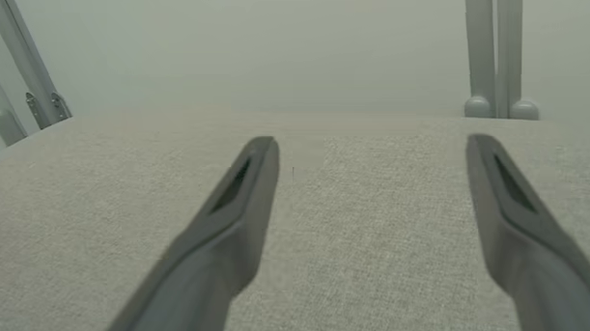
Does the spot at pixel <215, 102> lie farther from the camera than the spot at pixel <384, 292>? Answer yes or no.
Yes
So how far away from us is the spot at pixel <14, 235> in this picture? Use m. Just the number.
0.404
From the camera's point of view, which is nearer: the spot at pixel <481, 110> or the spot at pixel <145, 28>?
spot at pixel <481, 110>
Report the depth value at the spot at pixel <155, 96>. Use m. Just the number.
1.058
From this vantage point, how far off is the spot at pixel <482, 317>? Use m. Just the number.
0.232
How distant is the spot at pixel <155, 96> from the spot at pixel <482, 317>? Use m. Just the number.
0.940
